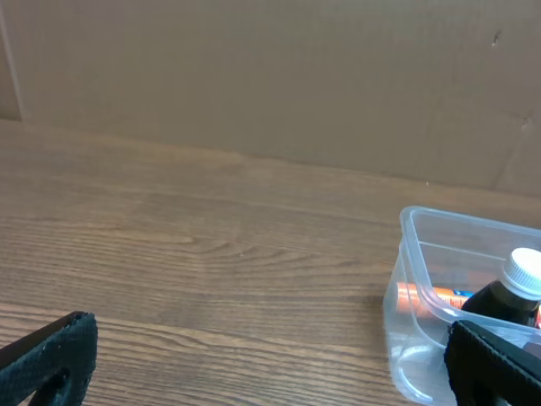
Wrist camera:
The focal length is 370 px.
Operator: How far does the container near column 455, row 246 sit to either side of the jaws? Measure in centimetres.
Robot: 16.4 cm right to line up with the container near column 455, row 246.
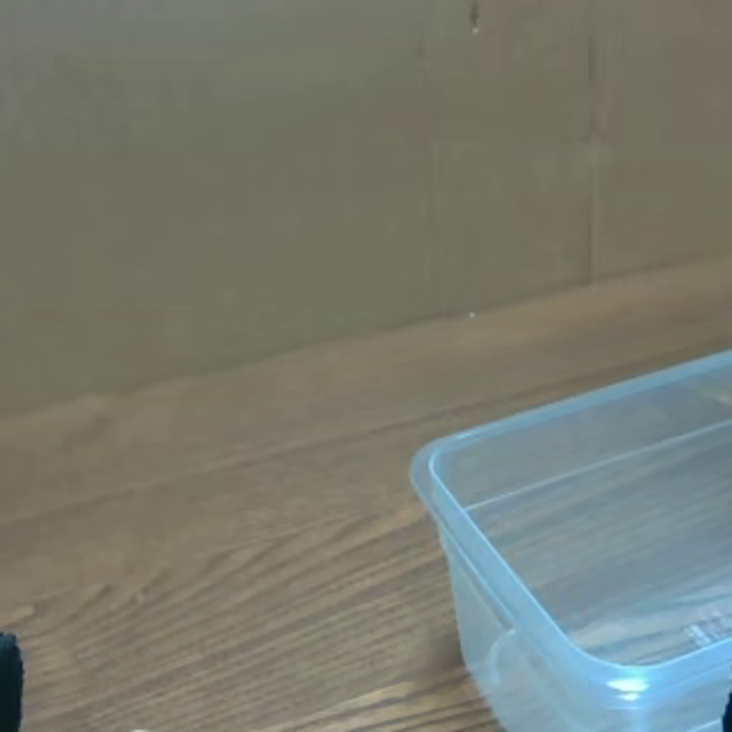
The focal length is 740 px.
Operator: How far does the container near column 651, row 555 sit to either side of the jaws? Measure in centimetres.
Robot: 13.3 cm right to line up with the container near column 651, row 555.
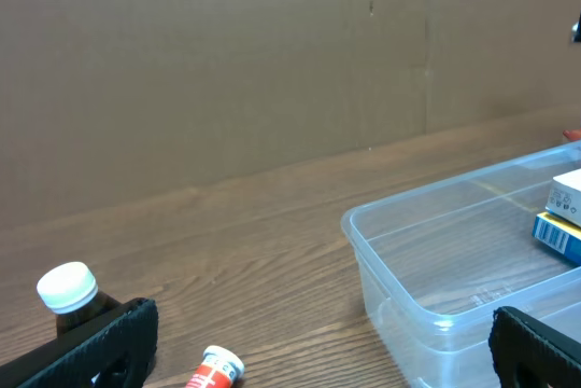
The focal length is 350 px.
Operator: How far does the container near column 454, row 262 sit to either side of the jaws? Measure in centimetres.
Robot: 13.3 cm right to line up with the container near column 454, row 262.
